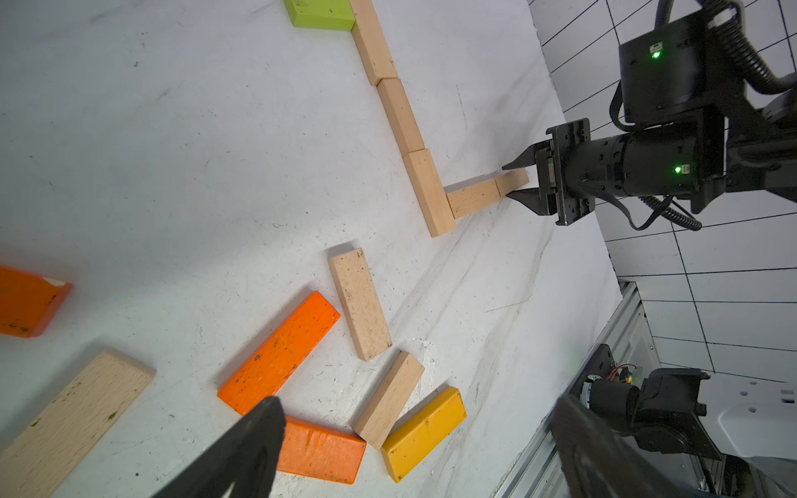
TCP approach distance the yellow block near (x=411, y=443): 8.8 cm.
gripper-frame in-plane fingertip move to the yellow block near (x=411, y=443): Right by 0.1 cm; down by 17.0 cm.
